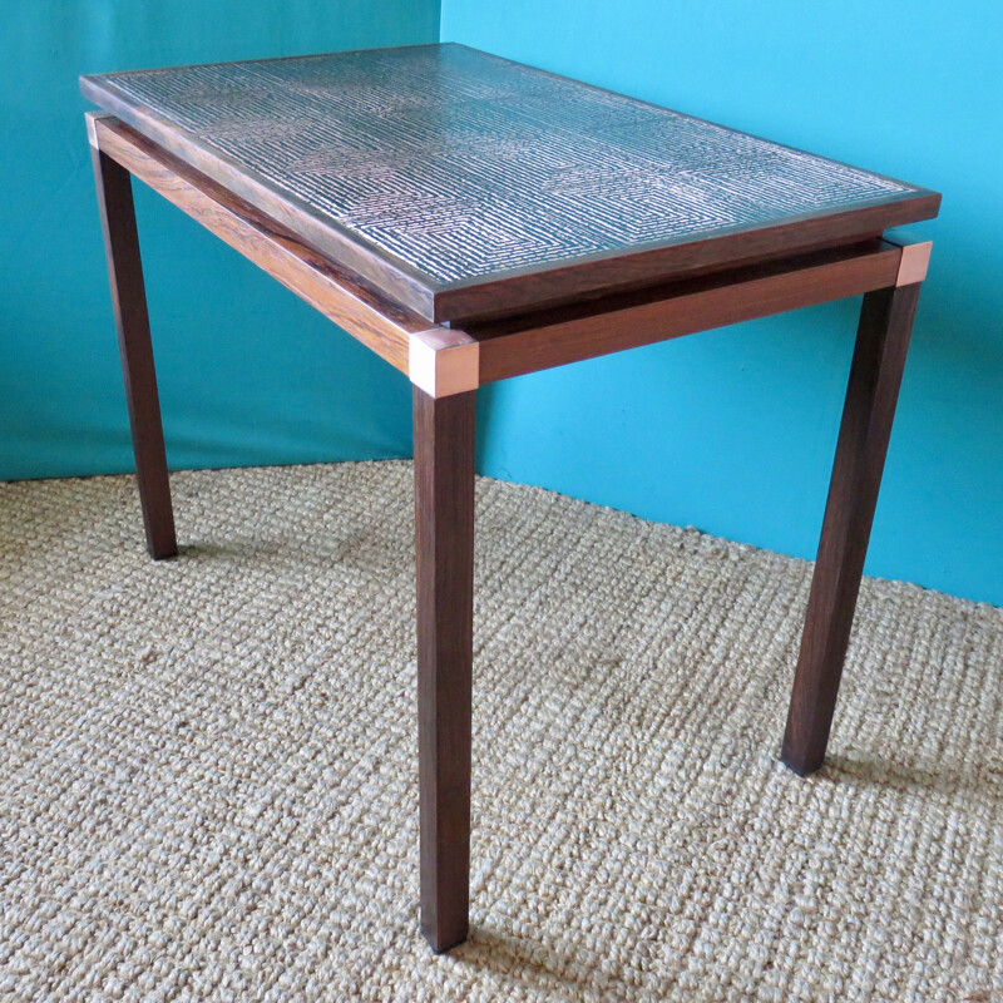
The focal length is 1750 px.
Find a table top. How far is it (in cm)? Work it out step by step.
Pixel: (495, 176)
Edges: (88, 94), (934, 213)
Apparent span = sqrt((934 - 88)**2 + (213 - 94)**2) = 854 px
Actual span ~ 77.6 cm
Depth = focal length * actual span / apparent span = 1750 * 77.6 / 854 = 159.0 cm
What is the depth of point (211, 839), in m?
1.732
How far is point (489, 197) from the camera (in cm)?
152.8
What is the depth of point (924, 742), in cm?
189.5
